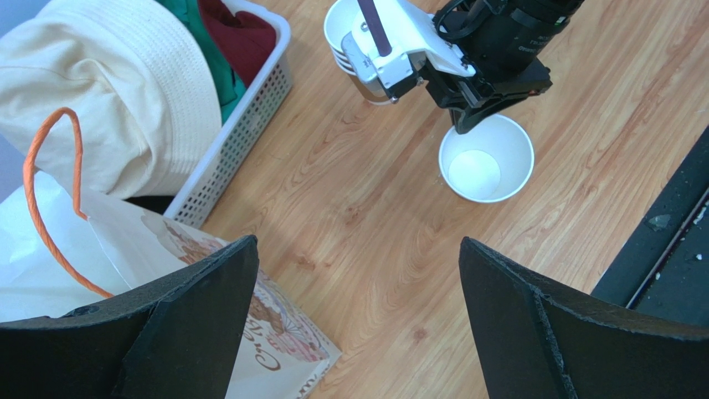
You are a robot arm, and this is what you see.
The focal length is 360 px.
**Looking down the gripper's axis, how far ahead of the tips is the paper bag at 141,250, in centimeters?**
5.9cm

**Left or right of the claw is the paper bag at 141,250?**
left

